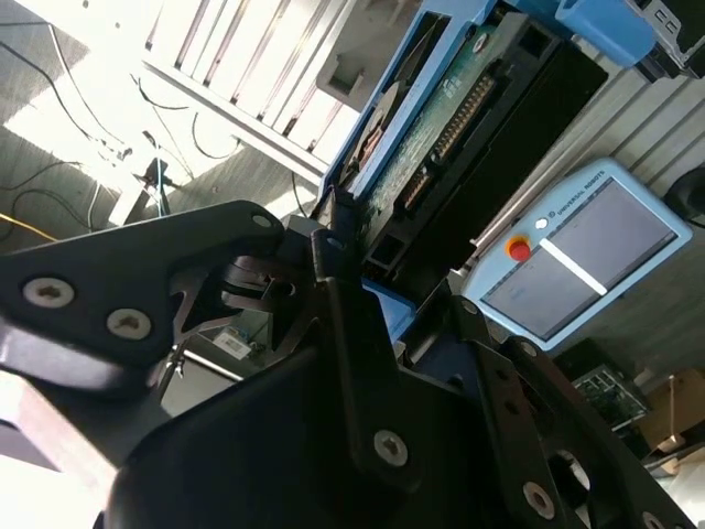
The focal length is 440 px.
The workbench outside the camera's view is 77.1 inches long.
Which has the lower depth value, the point at <545, 331> or the point at <639, 125>? Tell me briefly.
the point at <639, 125>
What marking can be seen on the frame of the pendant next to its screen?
It has the words "Universal Robots" printed on it.
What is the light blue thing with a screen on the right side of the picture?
A robot teach pendant
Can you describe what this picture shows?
A black robotic gripper is seen close up, holding or reaching towards a blue-framed device with an exposed green circuit board, with a robot teach pendant, cables and a grey floor in the background.
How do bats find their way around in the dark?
Many bats use echolocation, making high-pitched calls and listening for the echoes.
Depth-wise, the point at <384, 259> or the point at <289, 164>: which comes first? Answer in a sentence.
The point at <384, 259> is closer.
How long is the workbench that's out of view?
The workbench is 77.1 inches long.
What's the distance between the point seen at <468, 94> and the point at <403, 218>? Tell me briefly.
Straight line: 3.5 centimeters.
I'm checking: the point seen at <468, 94> further than 30 centimeters from the camera?
no
